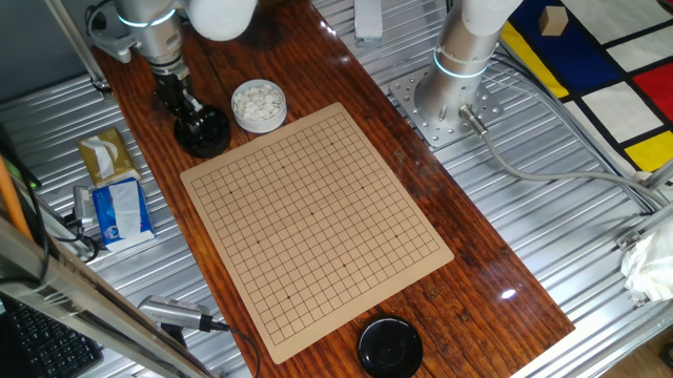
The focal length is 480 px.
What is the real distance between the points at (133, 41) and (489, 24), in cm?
66.8
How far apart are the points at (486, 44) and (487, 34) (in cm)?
3.1
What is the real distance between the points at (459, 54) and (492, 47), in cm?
7.0
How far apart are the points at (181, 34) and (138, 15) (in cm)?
10.2
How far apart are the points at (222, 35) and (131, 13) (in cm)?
16.8
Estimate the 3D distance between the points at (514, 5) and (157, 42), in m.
0.659
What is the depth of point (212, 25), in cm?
75.5
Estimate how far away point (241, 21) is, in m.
0.770
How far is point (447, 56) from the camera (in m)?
1.048
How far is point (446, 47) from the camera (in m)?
1.037
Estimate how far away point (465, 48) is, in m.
1.004
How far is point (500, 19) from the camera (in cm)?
93.2
